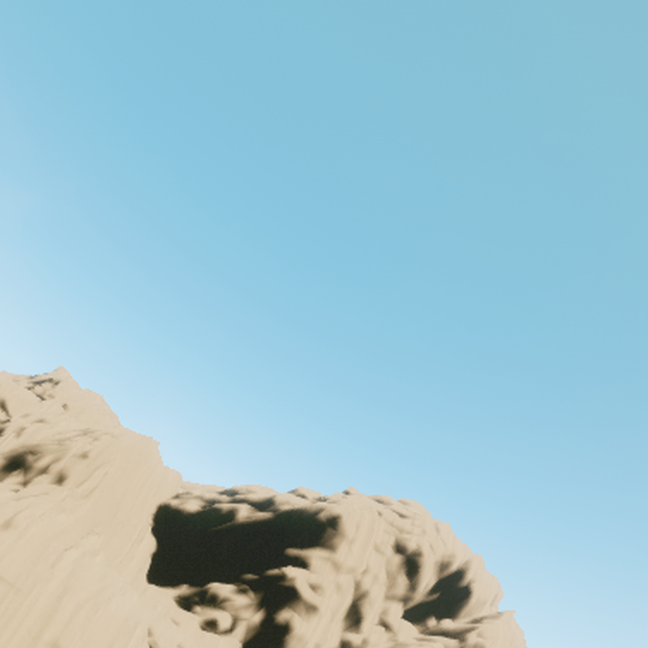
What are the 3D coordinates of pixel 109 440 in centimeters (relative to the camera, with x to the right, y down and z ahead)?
(-1548, 852, 3707)

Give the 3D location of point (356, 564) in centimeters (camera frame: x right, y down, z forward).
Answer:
(235, 1789, 3886)

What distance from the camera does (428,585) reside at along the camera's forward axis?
42.5 m

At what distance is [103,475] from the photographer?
33834 millimetres

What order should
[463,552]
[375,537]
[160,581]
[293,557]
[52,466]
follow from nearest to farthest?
1. [52,466]
2. [160,581]
3. [293,557]
4. [375,537]
5. [463,552]

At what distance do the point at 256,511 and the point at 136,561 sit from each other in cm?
1056

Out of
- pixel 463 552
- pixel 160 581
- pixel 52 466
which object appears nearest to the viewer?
pixel 52 466

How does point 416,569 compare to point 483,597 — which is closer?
point 416,569

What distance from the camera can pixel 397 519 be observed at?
43761mm

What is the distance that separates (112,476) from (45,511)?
7.98 meters

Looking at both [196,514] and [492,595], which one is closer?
[196,514]

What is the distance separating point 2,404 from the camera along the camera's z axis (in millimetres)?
42080

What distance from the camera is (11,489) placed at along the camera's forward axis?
28.9 meters

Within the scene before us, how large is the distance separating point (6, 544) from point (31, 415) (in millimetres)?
18874

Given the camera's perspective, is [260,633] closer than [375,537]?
Yes

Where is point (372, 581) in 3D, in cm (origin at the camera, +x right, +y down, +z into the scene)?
(355, 1950, 3951)

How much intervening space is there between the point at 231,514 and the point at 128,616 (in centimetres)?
1546

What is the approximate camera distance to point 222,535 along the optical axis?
39114 mm

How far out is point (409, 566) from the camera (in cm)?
4170

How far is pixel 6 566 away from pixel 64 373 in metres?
42.2

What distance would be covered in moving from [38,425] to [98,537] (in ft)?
40.1

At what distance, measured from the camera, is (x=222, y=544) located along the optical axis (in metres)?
39.0

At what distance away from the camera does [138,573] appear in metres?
33.5
